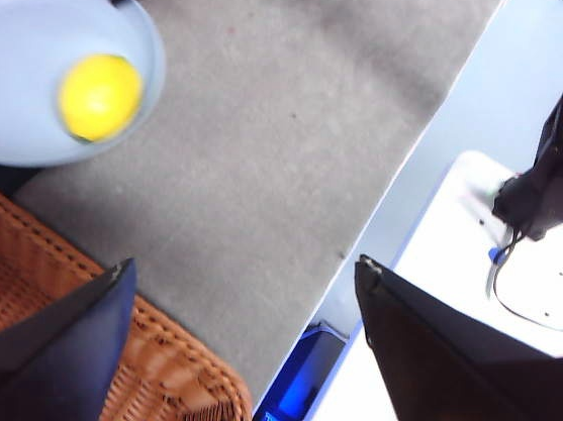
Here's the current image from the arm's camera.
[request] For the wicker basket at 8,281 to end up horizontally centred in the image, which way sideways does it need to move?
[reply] right
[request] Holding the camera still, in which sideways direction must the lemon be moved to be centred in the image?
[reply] right
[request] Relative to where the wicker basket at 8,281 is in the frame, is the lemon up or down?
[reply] up
